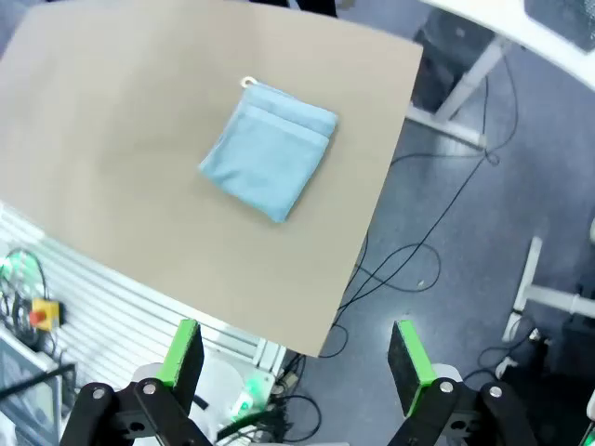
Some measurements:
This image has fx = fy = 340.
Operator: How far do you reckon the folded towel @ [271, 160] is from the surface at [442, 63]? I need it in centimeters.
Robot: 94.6 centimeters
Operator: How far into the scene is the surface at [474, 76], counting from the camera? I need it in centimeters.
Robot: 88.9 centimeters
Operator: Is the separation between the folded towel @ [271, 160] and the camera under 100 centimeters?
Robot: yes
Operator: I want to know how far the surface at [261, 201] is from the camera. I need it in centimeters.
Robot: 53.2 centimeters
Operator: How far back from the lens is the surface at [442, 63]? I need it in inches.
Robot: 42.5 inches
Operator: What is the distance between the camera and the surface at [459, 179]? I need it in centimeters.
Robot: 138.3 centimeters
